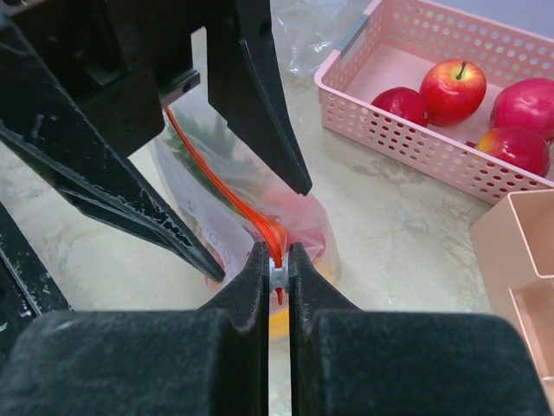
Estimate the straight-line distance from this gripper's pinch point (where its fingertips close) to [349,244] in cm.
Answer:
26.9

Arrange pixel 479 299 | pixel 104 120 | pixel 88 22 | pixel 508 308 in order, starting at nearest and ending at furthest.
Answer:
pixel 88 22 < pixel 104 120 < pixel 508 308 < pixel 479 299

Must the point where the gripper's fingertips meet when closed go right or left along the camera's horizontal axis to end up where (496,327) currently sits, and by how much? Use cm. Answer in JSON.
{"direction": "right", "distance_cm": 2.2}

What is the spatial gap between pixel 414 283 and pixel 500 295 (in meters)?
0.085

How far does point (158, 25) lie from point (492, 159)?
34.3cm

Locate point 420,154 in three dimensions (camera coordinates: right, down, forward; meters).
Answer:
(0.166, -0.070, 0.409)

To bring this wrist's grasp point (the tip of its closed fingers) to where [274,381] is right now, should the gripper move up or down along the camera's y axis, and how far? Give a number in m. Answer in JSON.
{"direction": "down", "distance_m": 0.158}

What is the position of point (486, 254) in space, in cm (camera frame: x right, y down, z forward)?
(22.3, 4.6, 37.0)

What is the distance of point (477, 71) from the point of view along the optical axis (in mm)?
411

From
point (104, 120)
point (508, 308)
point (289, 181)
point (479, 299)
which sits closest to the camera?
point (104, 120)

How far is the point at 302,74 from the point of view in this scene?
51.1cm

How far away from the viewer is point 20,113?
9.1 centimetres

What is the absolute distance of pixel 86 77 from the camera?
0.419 feet

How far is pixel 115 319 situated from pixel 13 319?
1.548 ft

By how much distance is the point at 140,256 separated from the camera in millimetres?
414

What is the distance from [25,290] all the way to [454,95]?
573 mm

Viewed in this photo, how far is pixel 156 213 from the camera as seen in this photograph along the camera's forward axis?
129mm

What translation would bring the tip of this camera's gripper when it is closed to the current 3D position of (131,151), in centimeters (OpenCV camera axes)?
(-7.5, -4.7, 2.1)

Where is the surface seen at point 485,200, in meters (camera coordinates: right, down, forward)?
(0.248, -0.015, 0.412)

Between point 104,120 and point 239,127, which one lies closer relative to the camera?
point 104,120

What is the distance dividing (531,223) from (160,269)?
430 millimetres

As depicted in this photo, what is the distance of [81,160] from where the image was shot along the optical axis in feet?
0.355

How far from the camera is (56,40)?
0.369ft

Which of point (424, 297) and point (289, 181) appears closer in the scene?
point (289, 181)

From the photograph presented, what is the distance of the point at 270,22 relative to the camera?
0.141m

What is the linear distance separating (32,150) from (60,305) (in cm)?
37.5

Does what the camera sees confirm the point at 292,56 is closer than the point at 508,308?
No
